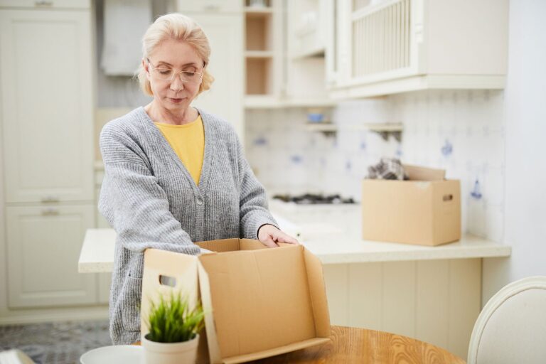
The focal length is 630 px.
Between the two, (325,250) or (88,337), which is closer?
(325,250)

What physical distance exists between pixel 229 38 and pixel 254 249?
287 centimetres

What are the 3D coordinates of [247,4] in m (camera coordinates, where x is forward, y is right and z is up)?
(4.31, -0.18, 1.22)

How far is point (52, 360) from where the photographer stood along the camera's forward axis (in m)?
3.24

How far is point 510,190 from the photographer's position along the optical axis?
7.36 feet

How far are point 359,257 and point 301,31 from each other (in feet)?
6.54

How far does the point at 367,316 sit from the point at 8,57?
2705 millimetres

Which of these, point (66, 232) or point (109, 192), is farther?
point (66, 232)

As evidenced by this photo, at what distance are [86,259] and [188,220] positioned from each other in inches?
25.7

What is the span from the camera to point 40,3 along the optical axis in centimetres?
376

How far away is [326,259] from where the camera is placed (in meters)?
2.17

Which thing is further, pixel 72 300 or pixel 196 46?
pixel 72 300

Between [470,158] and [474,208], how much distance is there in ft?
0.65

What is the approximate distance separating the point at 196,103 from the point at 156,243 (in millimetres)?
2758

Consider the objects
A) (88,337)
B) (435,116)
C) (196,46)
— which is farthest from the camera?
(88,337)

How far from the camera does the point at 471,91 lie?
2.45 m

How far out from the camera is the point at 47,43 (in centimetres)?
379

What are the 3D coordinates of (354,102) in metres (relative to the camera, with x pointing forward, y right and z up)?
(3.81, 0.50, 0.49)

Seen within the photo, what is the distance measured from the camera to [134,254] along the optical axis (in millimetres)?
1559

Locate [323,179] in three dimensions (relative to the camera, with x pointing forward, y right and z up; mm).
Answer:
(4387, 352, 17)

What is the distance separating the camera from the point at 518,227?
7.22ft

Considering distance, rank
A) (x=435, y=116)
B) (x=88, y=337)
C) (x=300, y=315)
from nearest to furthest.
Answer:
(x=300, y=315), (x=435, y=116), (x=88, y=337)

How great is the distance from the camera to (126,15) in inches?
160
